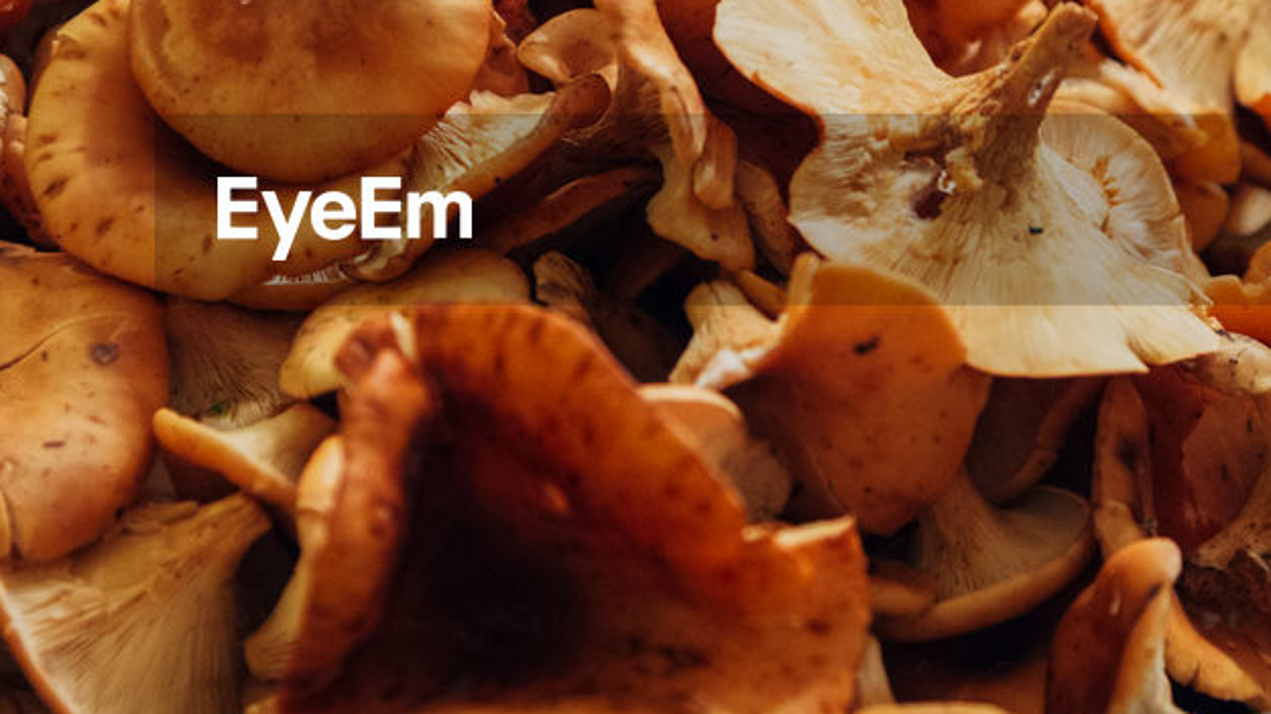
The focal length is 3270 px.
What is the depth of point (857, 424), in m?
0.457
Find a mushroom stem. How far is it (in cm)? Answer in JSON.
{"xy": [1011, 102], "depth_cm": 46.9}
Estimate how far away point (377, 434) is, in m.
0.413
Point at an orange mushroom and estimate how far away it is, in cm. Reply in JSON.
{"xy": [552, 572], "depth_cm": 43.7}
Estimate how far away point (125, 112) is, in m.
0.482
